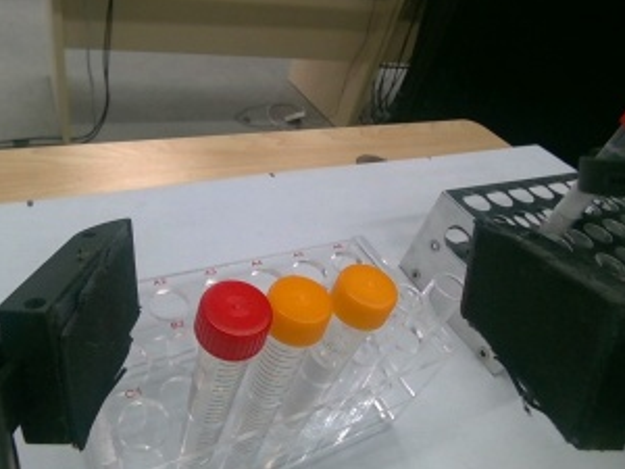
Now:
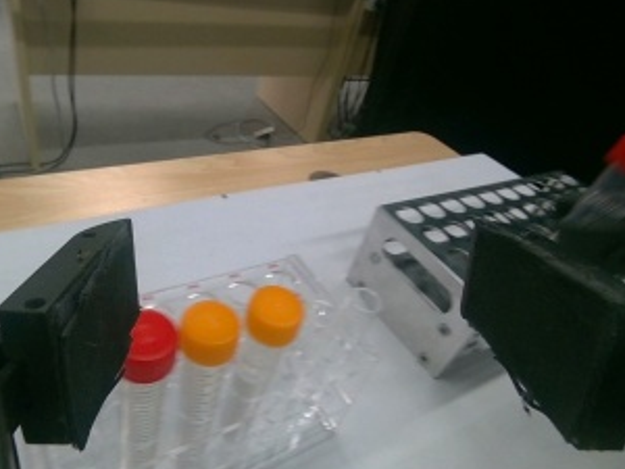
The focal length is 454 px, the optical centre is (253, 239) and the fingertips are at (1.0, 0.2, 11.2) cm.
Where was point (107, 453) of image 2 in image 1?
[173, 432]
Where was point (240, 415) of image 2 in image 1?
[309, 402]
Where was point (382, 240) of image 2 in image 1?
[445, 227]
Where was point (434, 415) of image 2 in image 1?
[493, 414]
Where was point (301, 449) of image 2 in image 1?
[353, 441]
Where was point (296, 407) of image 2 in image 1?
[359, 397]
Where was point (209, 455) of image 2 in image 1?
[266, 443]
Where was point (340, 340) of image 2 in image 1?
[413, 329]
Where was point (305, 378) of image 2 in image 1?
[376, 366]
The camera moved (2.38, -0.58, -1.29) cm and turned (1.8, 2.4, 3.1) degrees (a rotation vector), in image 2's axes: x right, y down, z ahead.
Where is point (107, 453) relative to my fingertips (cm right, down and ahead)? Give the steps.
Match in image 1: (173, 432)
Lens distortion: small
Without the rotation = (173, 432) rotated by (-1.8, -2.4, -3.1) degrees = (163, 455)
Shift in x = 163 - 107 = 56 px
Pixels from centre = 163 - 253 = -90 px
Depth = (focal length * move right - pixels from centre * move ahead) / shift = (454 * 2.38 - (-90) * (-1.29)) / 56 = (1080.52 - 116.1) / 56 = 964.42 / 56 = 17.2 cm
Right of the camera = (x - centre x) * depth / focal length = (107 - 253) * 17.2 / 454 = -5.5 cm
Down from the camera = (y - centre y) * depth / focal length = (453 - 239) * 17.2 / 454 = 8.1 cm
From the fingertips = (right, down, depth) - fingertips = (-5.5, 8.1, 17.2) - (1.0, 0.2, 11.2) = (-6.5, 7.9, 6.0) cm
Between the fingers? no
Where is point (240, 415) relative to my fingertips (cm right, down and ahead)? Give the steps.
Match in image 1: (309, 402)
Lens distortion: small
Without the rotation = (309, 402) rotated by (-1.8, -2.4, -3.1) degrees = (299, 415)
Shift in x = 299 - 240 = 59 px
Pixels from centre = 299 - 253 = 46 px
Depth = (focal length * move right - pixels from centre * move ahead) / shift = (454 * 2.38 - 46 * (-1.29)) / 59 = (1080.52 - (-59.34)) / 59 = 1139.86 / 59 = 19.3 cm
Right of the camera = (x - centre x) * depth / focal length = (240 - 253) * 19.3 / 454 = -0.6 cm
Down from the camera = (y - centre y) * depth / focal length = (415 - 239) * 19.3 / 454 = 7.5 cm
From the fingertips = (right, down, depth) - fingertips = (-0.6, 7.5, 19.3) - (1.0, 0.2, 11.2) = (-1.6, 7.3, 8.1) cm
Between the fingers? no
